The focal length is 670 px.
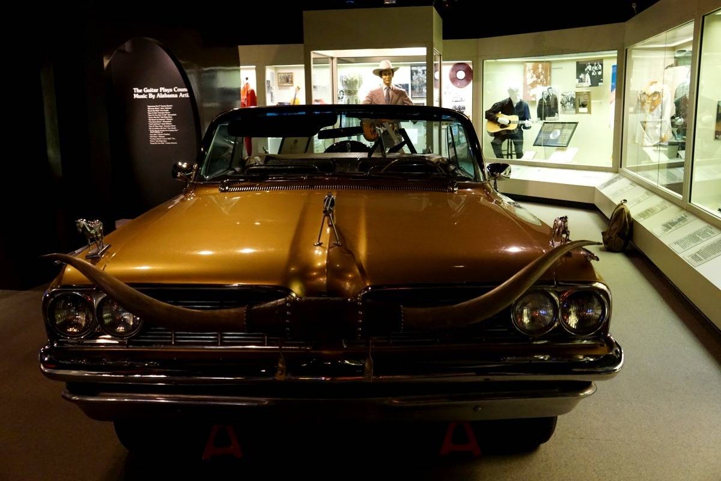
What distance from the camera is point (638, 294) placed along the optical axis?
575 centimetres

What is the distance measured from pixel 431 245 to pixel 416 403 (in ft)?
1.90

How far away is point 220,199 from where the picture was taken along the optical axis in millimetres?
3301

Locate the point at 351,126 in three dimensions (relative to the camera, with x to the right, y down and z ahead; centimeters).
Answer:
(-5, -70, 409)

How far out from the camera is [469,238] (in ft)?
8.37

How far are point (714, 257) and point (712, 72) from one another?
82.1 inches

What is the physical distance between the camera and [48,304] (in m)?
2.37

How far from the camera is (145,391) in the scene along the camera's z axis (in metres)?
2.29

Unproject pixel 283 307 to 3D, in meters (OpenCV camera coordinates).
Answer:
(-0.25, 0.21, 2.12)

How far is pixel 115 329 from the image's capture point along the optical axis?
2361mm

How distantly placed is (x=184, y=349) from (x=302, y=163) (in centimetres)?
175

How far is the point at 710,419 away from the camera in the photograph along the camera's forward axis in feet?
11.1

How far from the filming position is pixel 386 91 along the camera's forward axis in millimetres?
9617

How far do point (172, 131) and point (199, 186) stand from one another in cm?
704

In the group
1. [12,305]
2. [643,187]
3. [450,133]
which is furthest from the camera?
[643,187]

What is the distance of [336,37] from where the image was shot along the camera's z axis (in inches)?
402

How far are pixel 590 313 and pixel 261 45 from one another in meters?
10.6

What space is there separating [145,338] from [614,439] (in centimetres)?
222

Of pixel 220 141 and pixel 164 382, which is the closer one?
pixel 164 382

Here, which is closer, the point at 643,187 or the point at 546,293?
the point at 546,293

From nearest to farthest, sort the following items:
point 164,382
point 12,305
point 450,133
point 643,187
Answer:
point 164,382 → point 450,133 → point 12,305 → point 643,187

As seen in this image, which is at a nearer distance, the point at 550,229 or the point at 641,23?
the point at 550,229

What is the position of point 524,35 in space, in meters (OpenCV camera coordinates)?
(2.92, -3.65, 11.86)
